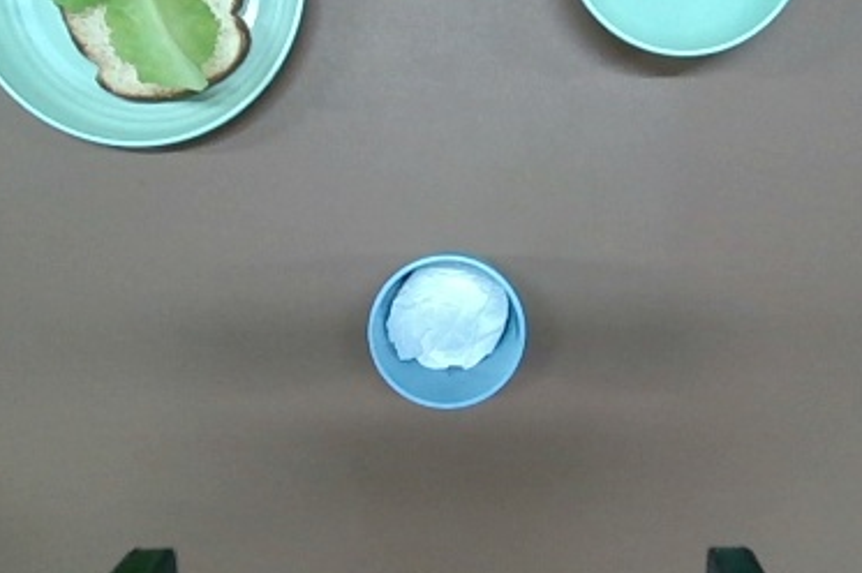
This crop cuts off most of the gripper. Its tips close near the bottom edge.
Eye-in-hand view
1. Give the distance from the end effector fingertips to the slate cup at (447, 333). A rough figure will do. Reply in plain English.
The distance separating the slate cup at (447, 333) from the fingertips is 13 inches.
